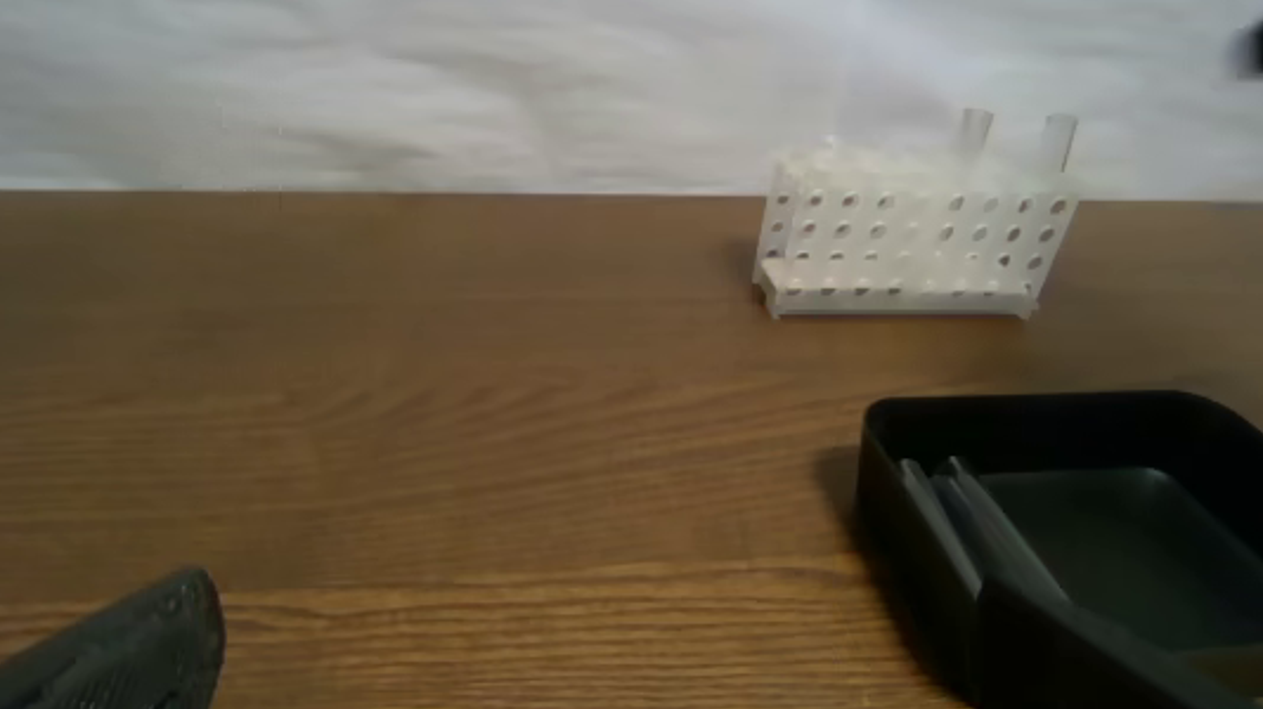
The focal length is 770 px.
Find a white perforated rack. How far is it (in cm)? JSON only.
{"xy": [914, 235], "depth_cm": 46.2}
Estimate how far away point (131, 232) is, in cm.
52.2
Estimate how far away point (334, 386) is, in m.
0.394
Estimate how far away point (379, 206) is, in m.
0.580
